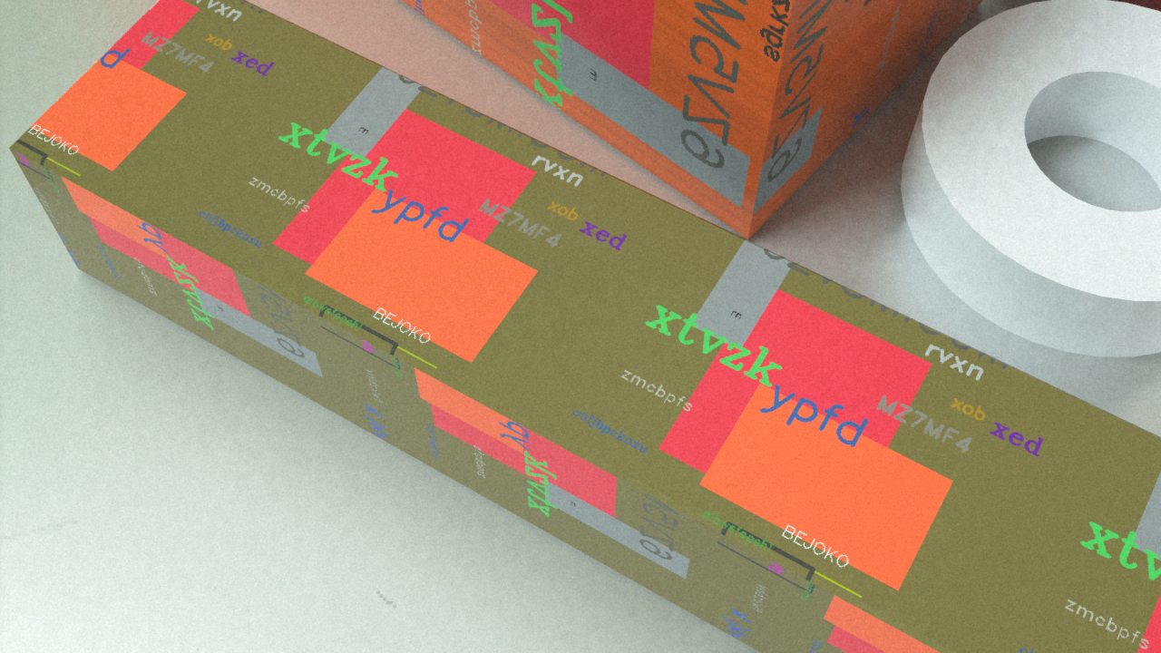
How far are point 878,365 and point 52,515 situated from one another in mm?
138

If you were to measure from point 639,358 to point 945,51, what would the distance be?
0.397 feet

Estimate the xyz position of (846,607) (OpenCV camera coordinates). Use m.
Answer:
(0.036, 0.038, 0.187)

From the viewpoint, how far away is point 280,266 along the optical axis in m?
0.21

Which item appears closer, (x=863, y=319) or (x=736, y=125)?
(x=863, y=319)

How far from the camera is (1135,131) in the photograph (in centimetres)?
26.6

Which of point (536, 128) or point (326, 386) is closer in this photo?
point (326, 386)

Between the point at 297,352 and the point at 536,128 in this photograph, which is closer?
the point at 297,352

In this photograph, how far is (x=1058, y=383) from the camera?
245 mm

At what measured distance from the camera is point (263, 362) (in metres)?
0.24

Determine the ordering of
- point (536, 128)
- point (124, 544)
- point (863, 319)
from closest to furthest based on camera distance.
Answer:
point (863, 319), point (124, 544), point (536, 128)

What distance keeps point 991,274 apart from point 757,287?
5.5 centimetres

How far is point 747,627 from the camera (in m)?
0.21

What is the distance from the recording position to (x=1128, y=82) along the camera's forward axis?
0.845ft

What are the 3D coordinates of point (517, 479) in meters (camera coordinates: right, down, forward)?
(-0.010, 0.024, 0.217)

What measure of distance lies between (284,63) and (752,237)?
0.299ft

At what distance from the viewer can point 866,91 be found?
10.34 inches

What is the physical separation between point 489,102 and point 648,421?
10.2 cm

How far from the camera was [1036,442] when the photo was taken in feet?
0.65

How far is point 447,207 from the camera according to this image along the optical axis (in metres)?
0.22

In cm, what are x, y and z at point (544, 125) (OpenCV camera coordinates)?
(-0.7, -4.0, 27.4)

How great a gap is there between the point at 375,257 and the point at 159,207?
36 millimetres

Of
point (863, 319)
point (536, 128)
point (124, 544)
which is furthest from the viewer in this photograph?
point (536, 128)
